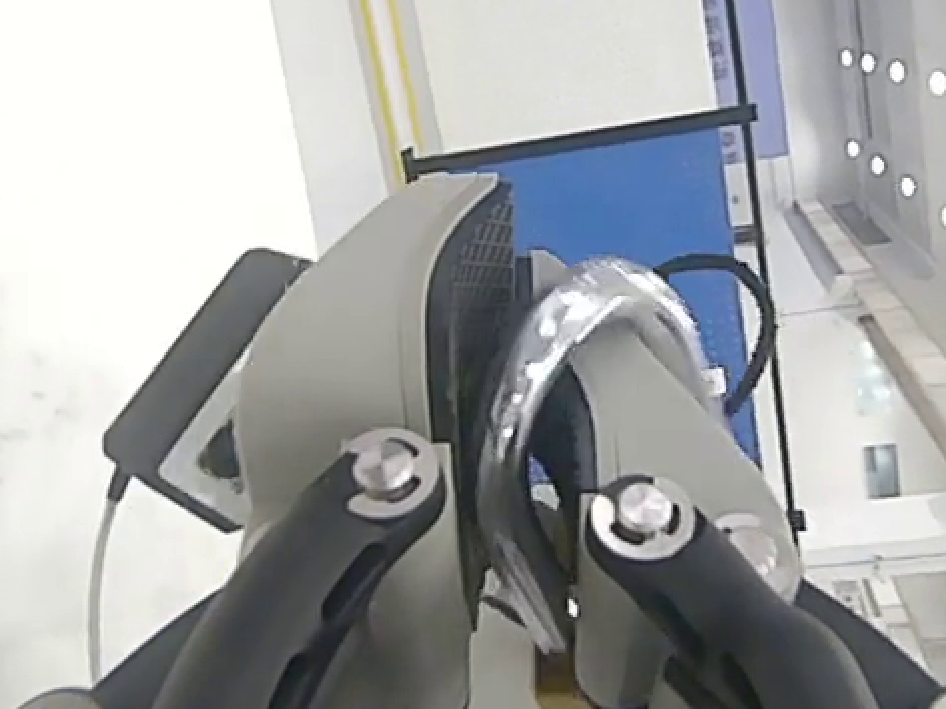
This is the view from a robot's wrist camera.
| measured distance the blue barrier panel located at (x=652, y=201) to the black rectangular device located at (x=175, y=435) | 287.4 cm |
